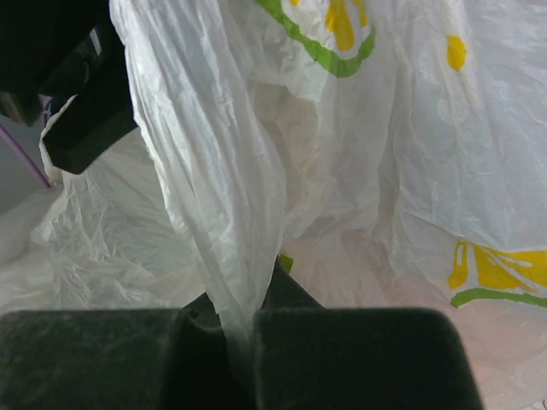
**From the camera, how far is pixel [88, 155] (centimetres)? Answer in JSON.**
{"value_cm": 11.9}

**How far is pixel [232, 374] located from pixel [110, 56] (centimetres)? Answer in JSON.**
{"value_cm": 12.0}

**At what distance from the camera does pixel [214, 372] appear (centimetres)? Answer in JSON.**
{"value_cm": 5.2}

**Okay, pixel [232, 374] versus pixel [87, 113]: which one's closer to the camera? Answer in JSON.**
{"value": "pixel [232, 374]"}

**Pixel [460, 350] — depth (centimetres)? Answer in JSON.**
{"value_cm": 3.2}

